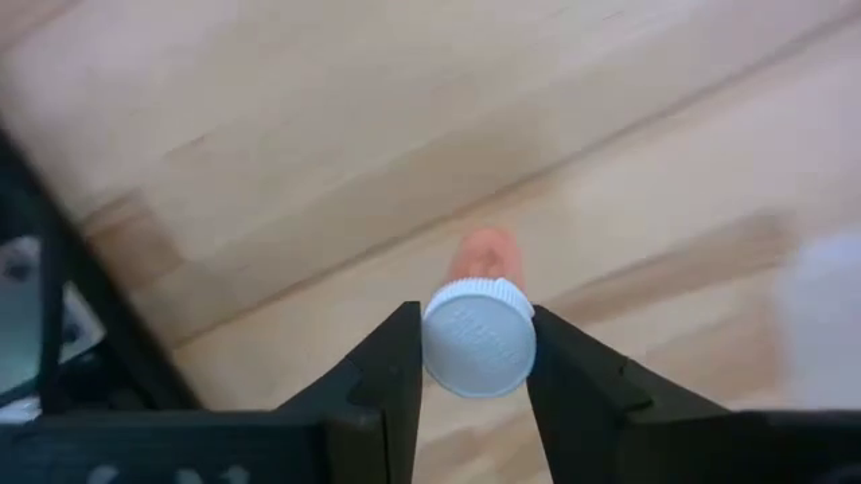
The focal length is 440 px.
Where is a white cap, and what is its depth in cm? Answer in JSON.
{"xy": [476, 321], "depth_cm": 9.4}
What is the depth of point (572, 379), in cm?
7.5
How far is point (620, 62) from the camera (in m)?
0.190
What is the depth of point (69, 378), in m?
0.181
